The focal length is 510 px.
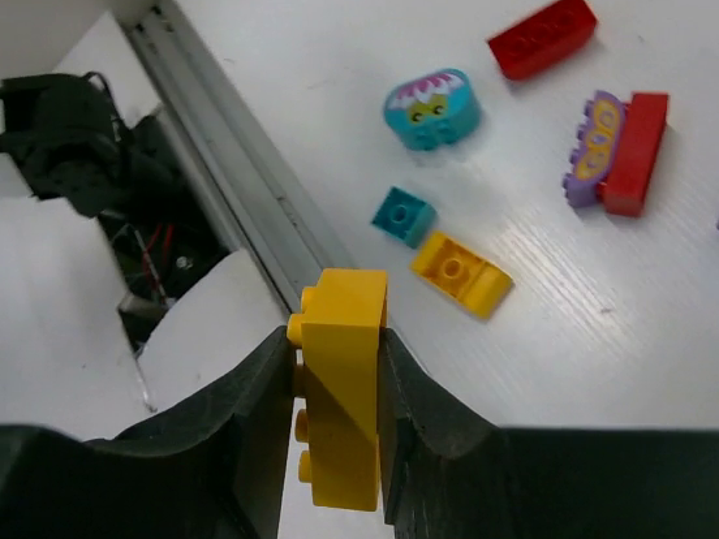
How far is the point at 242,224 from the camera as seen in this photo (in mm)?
445

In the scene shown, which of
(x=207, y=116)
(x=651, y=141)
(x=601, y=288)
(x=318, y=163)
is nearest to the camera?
(x=651, y=141)

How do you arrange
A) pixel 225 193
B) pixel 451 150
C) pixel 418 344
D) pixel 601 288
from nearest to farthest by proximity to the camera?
1. pixel 601 288
2. pixel 418 344
3. pixel 451 150
4. pixel 225 193

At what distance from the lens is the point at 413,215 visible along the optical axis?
34.9 centimetres

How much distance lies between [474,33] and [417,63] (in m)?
0.05

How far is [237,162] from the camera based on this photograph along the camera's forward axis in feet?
1.53

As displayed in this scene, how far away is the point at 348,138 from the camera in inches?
16.12

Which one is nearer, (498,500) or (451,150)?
(498,500)

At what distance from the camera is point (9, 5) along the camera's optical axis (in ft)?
1.80

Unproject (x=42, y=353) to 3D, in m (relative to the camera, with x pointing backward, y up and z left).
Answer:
(-0.511, -0.085, 0.322)

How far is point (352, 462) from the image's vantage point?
14.3 cm

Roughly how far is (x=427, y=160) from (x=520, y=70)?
0.09m

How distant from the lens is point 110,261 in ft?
1.64

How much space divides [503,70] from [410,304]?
0.17 meters

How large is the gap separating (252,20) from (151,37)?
16.3 centimetres

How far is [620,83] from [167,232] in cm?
37.5

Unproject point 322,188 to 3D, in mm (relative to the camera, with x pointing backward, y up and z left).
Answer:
(-409, 65, 30)

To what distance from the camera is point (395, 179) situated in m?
0.38

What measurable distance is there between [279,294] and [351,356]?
0.29 meters

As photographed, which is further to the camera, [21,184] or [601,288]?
[21,184]

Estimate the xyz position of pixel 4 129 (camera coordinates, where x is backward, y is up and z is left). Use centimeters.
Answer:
(-33.6, 9.3, 23.7)

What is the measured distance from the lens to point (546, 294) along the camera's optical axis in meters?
0.31

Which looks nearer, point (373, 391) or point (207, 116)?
point (373, 391)
